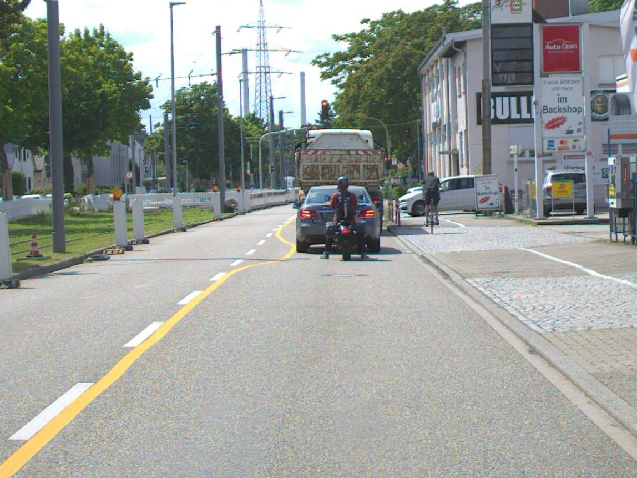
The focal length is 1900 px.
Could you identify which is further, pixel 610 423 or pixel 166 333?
pixel 166 333

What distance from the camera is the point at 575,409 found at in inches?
507

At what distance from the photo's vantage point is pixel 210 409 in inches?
500

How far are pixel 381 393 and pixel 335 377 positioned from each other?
3.41 ft

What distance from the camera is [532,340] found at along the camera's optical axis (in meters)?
18.2

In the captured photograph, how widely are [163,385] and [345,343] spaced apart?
383 centimetres

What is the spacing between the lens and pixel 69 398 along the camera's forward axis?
1342cm

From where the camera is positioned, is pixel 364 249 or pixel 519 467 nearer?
pixel 519 467

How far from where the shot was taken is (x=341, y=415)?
12.5 m

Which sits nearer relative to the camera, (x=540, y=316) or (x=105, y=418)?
(x=105, y=418)

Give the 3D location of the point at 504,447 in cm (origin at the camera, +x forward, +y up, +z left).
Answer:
(1096, -120, -107)

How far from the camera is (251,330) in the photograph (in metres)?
19.0

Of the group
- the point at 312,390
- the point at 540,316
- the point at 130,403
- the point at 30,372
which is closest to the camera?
the point at 130,403

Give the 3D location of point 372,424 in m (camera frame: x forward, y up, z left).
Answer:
(11.97, -1.16, -0.34)

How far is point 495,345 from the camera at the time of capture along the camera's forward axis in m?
17.5

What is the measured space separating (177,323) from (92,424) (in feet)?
25.7

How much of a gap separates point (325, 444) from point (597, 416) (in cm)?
232

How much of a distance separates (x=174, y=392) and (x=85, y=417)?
1.56 metres

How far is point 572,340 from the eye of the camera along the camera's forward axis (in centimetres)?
1754

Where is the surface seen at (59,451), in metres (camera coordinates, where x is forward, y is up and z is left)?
(10.89, -1.20, 1.48)

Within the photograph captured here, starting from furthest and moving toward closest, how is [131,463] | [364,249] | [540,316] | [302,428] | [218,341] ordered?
[364,249] → [540,316] → [218,341] → [302,428] → [131,463]

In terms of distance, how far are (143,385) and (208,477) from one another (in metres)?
4.28

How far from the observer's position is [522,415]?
12567 millimetres
